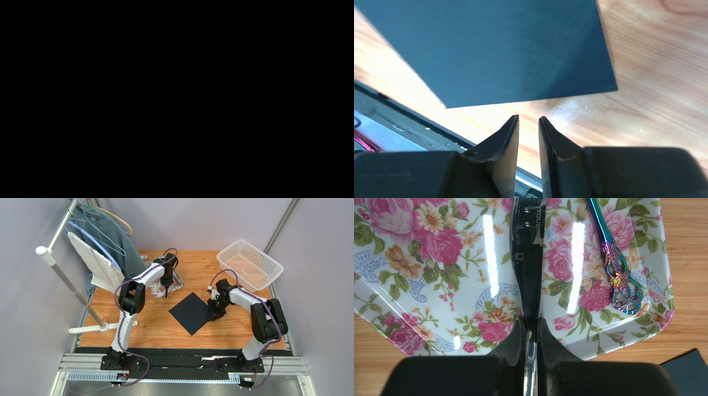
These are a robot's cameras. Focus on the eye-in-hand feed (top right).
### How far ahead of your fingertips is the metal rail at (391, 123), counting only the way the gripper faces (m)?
0.114 m

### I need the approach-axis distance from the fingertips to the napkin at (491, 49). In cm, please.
3.0 cm

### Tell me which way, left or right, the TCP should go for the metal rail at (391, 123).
left

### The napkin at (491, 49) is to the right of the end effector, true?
no

